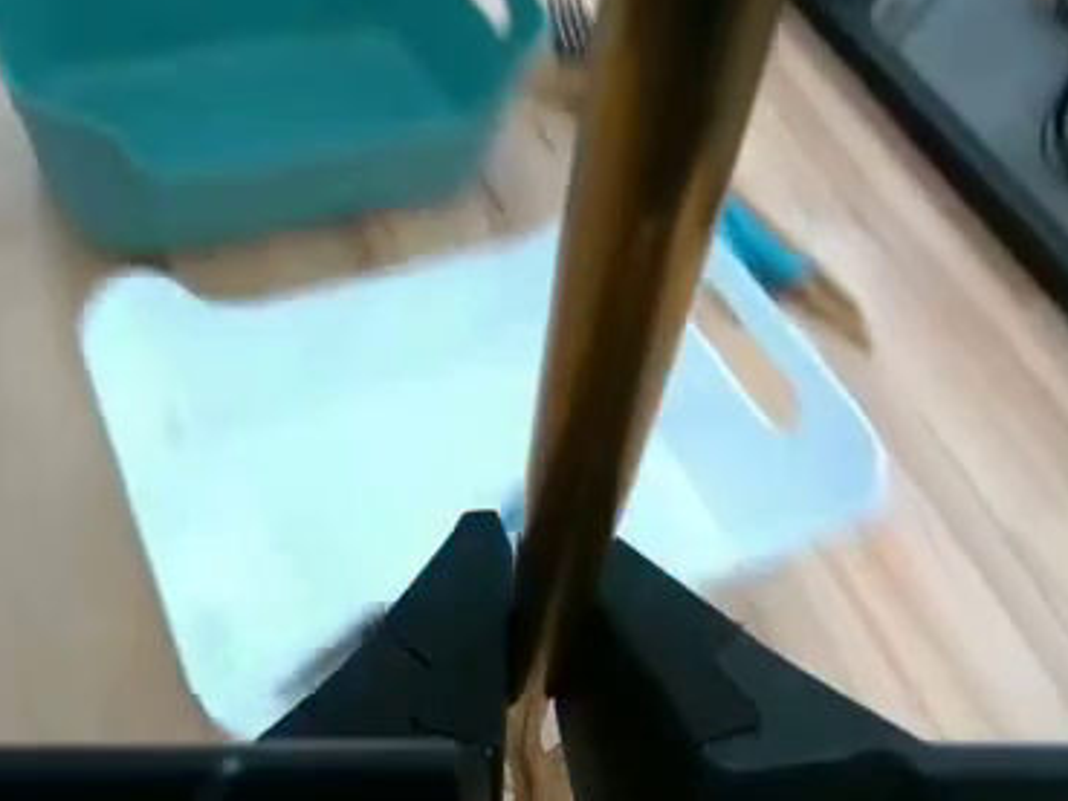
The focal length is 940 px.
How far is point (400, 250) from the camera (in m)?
0.391
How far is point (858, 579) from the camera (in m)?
0.331
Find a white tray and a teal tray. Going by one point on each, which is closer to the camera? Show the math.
White tray: pixel (316, 414), depth: about 33.4 cm
Teal tray: pixel (264, 30), depth: about 44.3 cm
Compare the depths: 33.4 < 44.3
Closer: white tray
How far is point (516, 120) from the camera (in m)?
0.455
